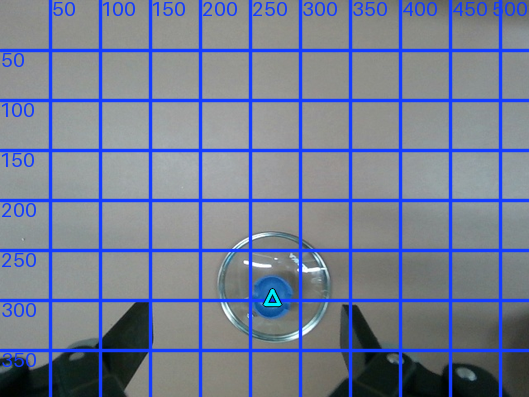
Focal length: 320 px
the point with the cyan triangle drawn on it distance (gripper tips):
28.4cm
